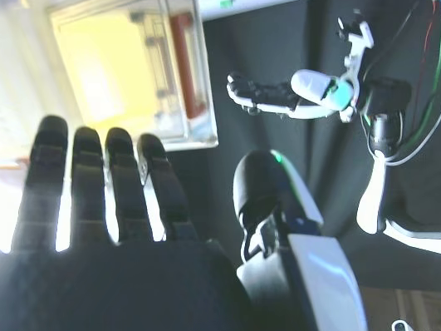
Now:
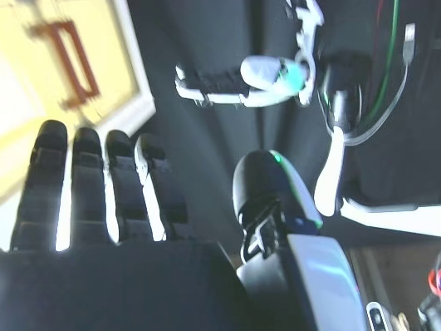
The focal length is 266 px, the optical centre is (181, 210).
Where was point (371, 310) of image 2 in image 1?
[396, 325]
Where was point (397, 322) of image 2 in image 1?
out of view
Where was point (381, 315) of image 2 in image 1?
out of view
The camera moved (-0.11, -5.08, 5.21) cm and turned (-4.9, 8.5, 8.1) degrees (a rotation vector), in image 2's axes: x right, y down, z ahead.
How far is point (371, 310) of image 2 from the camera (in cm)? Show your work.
Same point in image 1: (396, 325)
Lens distortion: too large to triangulate
Depth by eye ≈ 35.7 cm
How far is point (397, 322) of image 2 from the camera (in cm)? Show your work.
Same point in image 1: out of view, so can't triangulate
Depth by eye ≈ 33.6 cm
